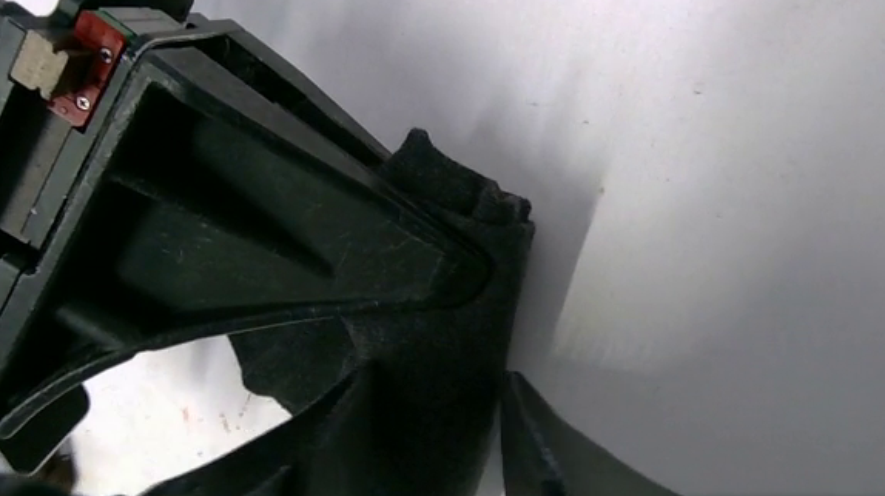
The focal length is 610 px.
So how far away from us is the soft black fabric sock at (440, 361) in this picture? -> 14.9 cm
